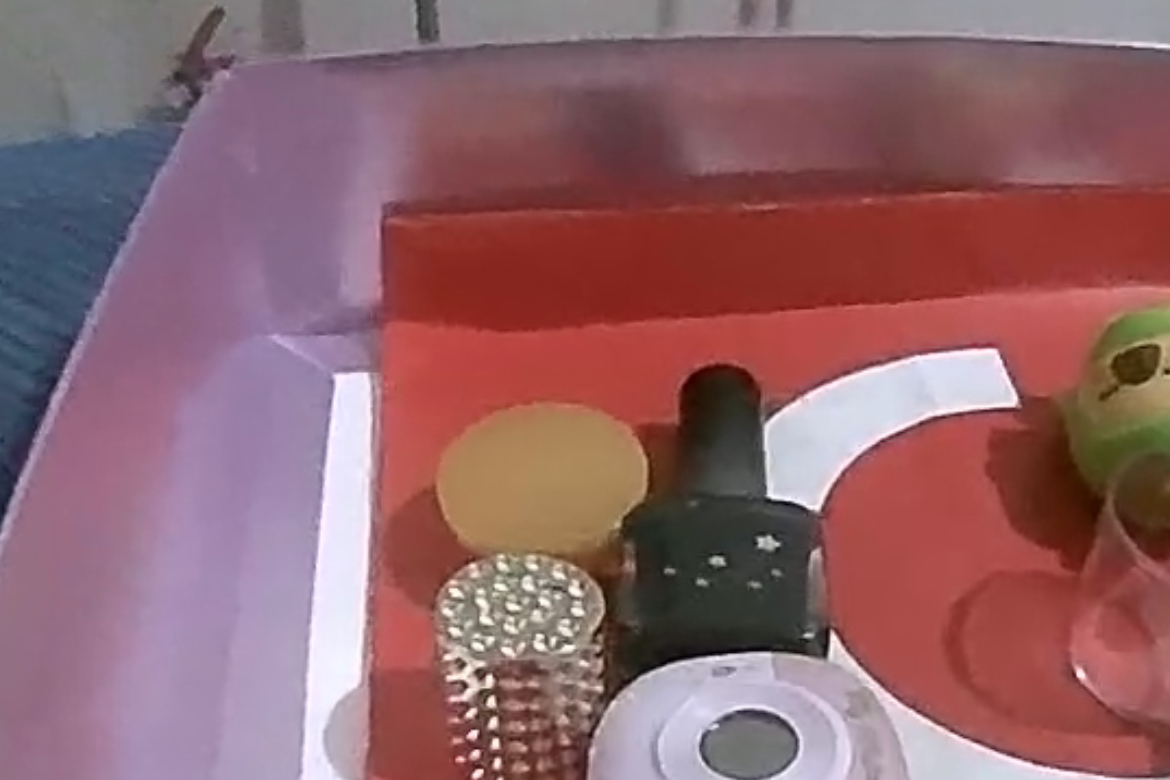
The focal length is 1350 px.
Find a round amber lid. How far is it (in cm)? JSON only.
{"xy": [543, 478], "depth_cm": 23.7}
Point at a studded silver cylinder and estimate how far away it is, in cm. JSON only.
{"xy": [521, 674], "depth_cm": 19.2}
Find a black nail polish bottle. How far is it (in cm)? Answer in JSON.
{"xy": [728, 550], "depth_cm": 22.1}
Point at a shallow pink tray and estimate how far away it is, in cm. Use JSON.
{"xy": [86, 550], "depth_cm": 17.3}
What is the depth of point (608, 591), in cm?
22.3
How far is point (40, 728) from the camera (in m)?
0.150
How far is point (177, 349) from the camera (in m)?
0.227
